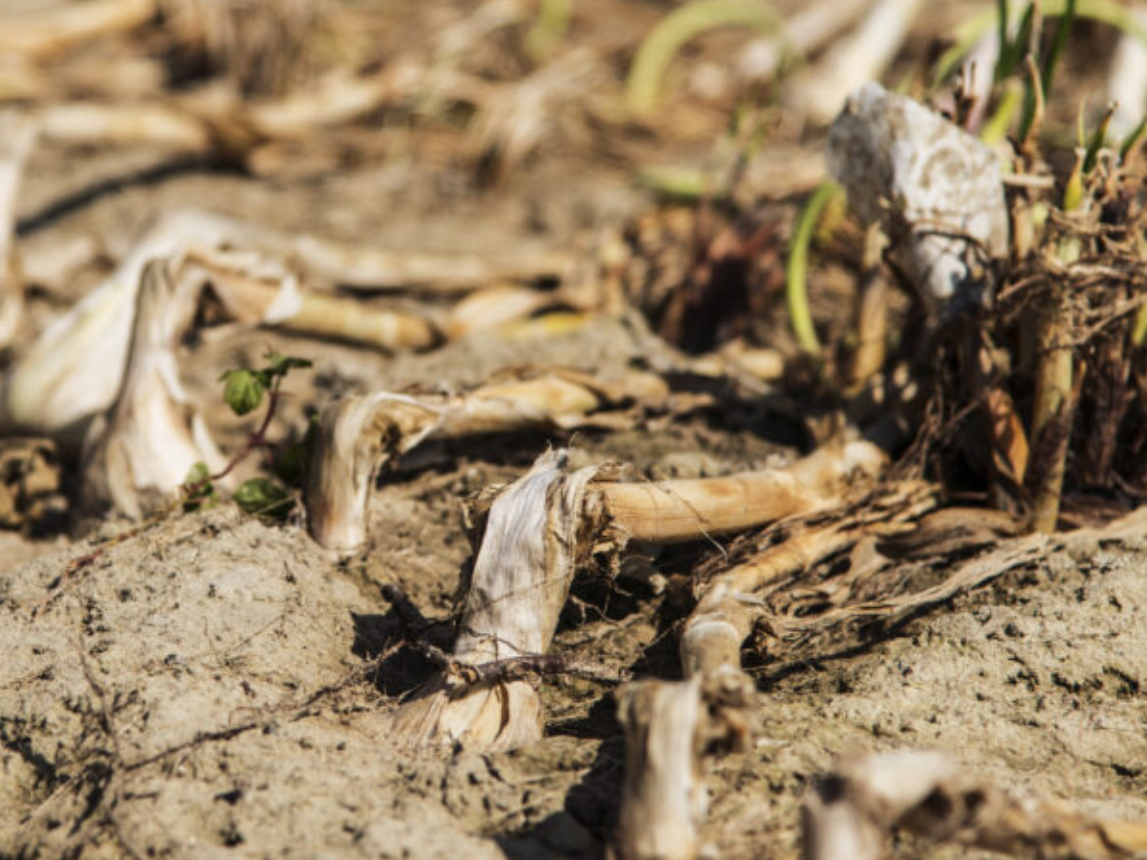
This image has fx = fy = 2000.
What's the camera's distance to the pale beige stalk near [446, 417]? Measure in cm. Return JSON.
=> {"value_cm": 52.0}
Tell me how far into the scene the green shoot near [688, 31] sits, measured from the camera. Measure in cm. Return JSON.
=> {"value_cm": 85.4}
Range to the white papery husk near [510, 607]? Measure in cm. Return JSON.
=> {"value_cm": 45.9}
